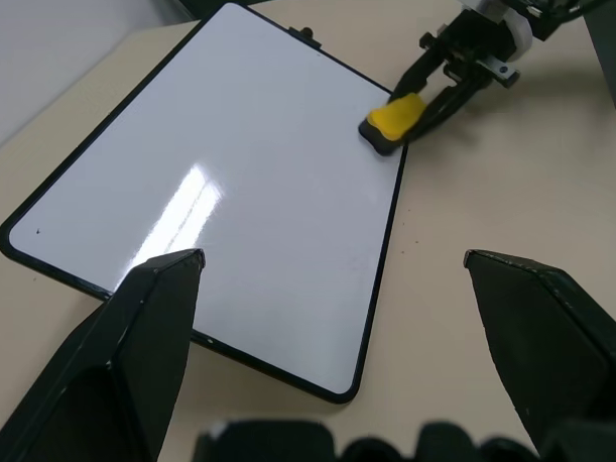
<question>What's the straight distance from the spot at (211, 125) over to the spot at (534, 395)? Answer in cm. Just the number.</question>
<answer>23.3</answer>
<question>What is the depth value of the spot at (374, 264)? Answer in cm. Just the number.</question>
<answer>25.8</answer>
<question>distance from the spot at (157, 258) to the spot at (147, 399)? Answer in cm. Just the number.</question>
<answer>3.6</answer>
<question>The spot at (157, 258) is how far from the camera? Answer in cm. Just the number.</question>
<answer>9.4</answer>
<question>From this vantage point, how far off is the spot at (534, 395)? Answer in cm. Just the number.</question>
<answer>7.5</answer>
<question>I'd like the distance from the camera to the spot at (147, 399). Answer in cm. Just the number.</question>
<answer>6.7</answer>
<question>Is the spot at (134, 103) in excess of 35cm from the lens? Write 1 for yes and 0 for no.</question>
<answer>0</answer>
